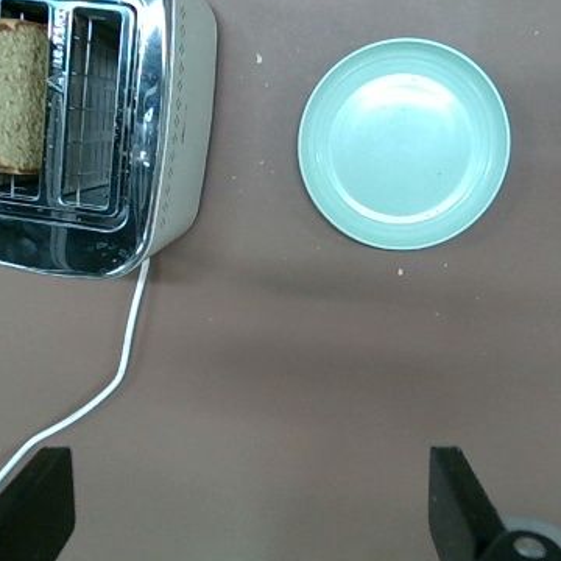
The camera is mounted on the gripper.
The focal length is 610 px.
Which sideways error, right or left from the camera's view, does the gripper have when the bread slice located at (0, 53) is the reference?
Right
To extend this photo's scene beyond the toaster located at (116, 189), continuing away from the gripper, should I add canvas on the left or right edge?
Left
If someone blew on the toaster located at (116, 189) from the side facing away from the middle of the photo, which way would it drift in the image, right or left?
Right
